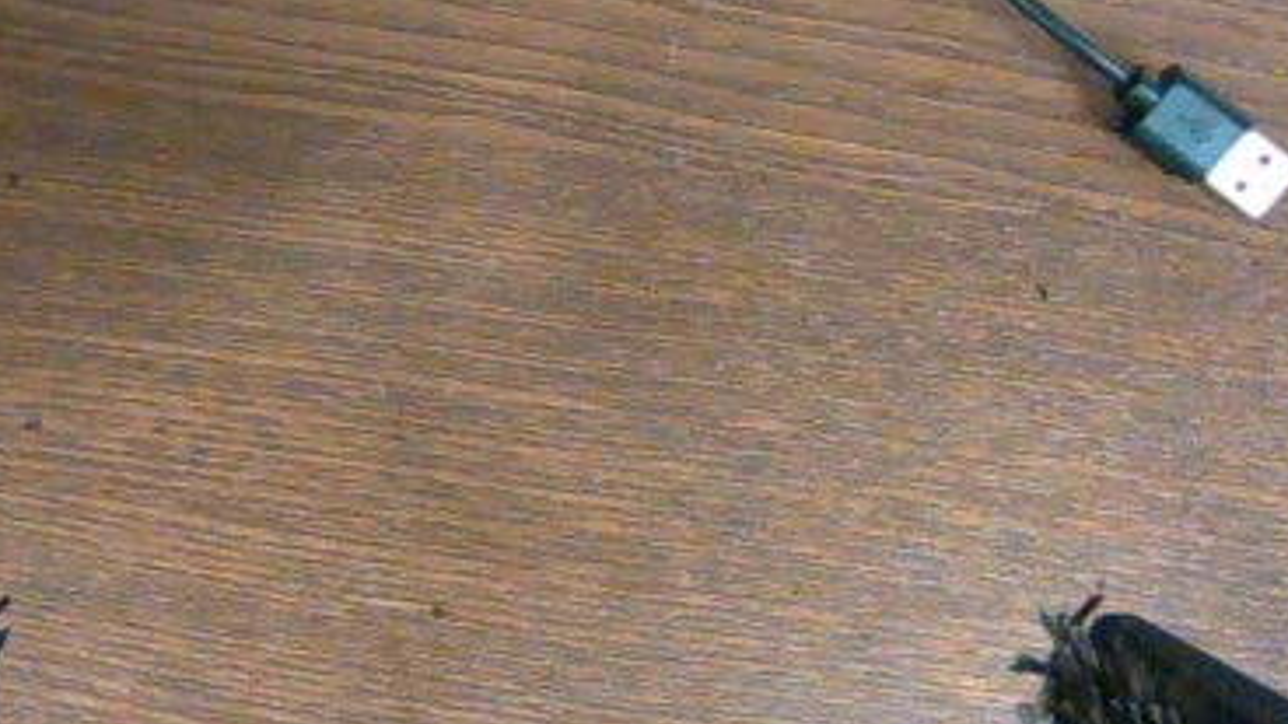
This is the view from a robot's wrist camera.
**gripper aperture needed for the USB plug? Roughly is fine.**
Somewhere near 16 millimeters.

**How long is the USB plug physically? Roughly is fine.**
35 millimeters or so.

